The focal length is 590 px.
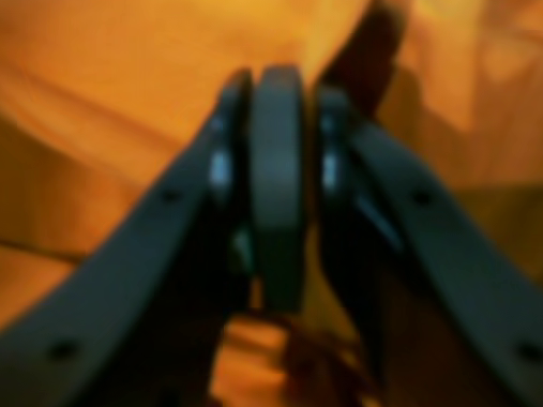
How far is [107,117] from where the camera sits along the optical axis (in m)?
0.154

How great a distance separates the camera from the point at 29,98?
0.157m

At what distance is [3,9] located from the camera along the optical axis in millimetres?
158

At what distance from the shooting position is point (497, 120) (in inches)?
5.40

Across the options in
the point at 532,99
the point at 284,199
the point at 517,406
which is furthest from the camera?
the point at 532,99

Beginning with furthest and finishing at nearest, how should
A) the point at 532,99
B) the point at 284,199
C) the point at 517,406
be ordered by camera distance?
the point at 532,99
the point at 284,199
the point at 517,406

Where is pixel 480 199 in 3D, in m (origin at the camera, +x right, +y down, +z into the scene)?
(0.050, -0.001, 0.141)

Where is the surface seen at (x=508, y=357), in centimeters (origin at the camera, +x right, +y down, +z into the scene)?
(2.3, 1.5, 5.8)

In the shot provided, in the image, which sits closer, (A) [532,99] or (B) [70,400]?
(B) [70,400]

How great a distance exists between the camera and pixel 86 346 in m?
0.061

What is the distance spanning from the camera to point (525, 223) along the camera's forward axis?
0.459ft

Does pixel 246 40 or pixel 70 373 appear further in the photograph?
pixel 246 40

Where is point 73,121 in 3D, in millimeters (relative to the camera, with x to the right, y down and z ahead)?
(-52, -22, 156)

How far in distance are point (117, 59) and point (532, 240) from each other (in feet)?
0.373

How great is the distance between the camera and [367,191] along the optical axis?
0.292 ft

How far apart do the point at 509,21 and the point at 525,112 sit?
0.076 ft

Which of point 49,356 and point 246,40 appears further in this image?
point 246,40

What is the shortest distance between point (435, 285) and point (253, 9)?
0.092 meters

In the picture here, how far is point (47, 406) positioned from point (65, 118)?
0.379 ft

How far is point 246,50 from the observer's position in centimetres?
14.1

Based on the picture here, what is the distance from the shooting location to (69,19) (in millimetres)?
154

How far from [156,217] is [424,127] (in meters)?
0.083

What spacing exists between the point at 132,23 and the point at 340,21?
0.179ft
